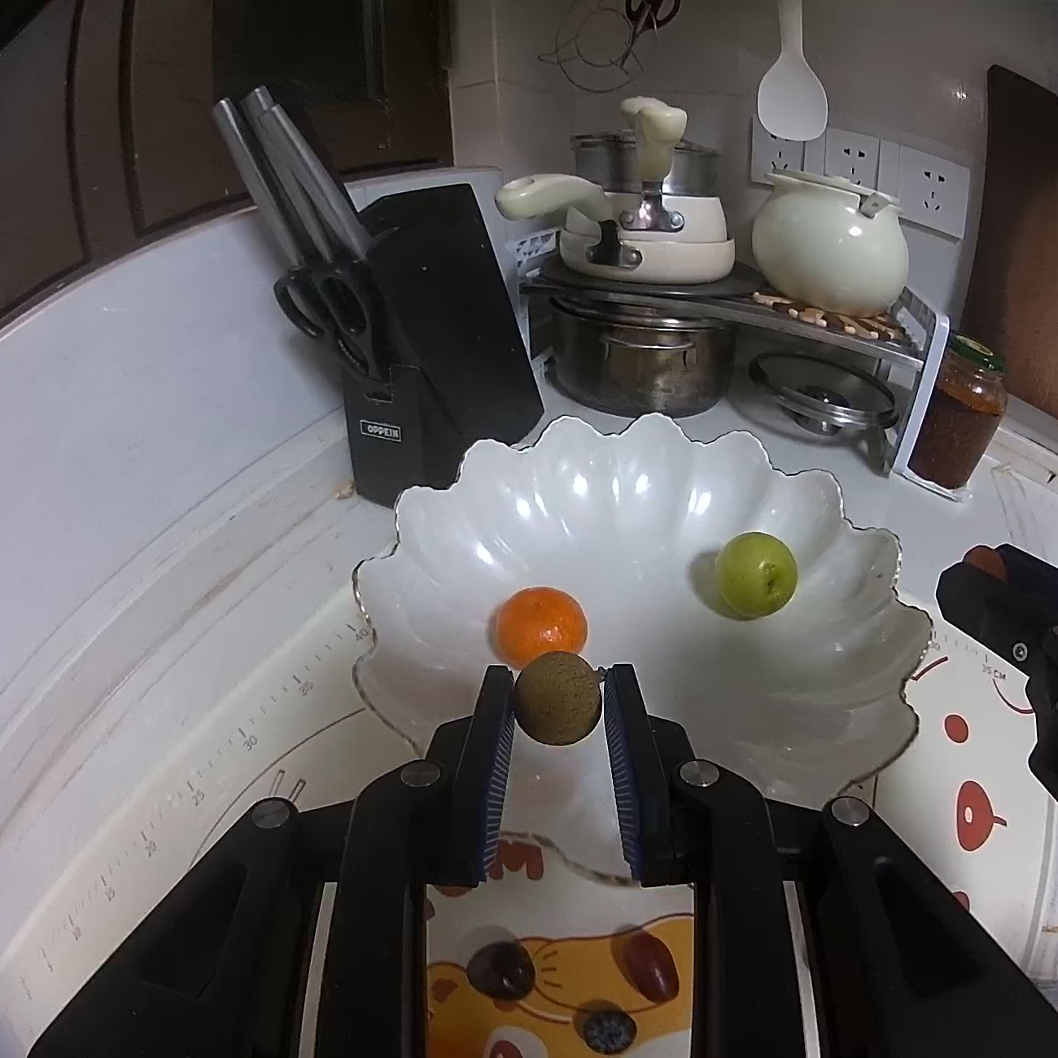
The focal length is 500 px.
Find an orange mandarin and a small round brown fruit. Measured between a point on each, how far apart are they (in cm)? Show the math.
Orange mandarin: pixel (541, 624), depth ≈ 24.5 cm
Small round brown fruit: pixel (559, 697), depth ≈ 11.1 cm
Offset across the image ≈ 0.9 cm
Depth offset = 24.5 - 11.1 = 13.4 cm
Straight-line distance = sqrt(offset across the image^2 + depth offset^2) = sqrt(0.9^2 + 13.4^2) = 13.4 cm
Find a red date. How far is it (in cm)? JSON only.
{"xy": [649, 964], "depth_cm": 14.6}
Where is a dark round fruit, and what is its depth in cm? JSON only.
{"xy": [500, 968], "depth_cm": 14.2}
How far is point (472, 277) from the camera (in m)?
0.30
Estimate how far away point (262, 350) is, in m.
0.30
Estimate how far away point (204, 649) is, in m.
0.28
